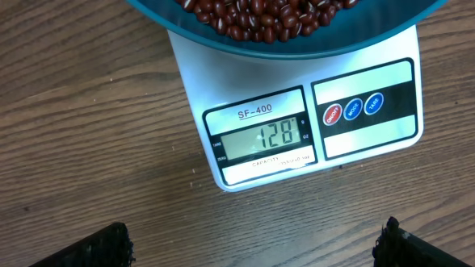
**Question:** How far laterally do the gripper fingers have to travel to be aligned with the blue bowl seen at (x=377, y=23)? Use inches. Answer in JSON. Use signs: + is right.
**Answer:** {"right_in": 1.9}

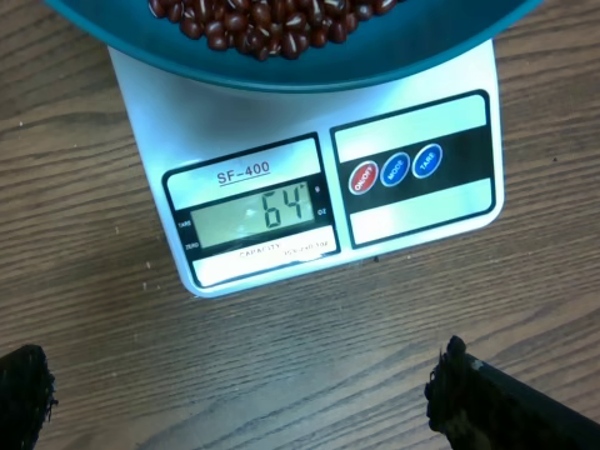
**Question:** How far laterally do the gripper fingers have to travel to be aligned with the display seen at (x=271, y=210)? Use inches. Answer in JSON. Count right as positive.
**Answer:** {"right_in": 0.4}

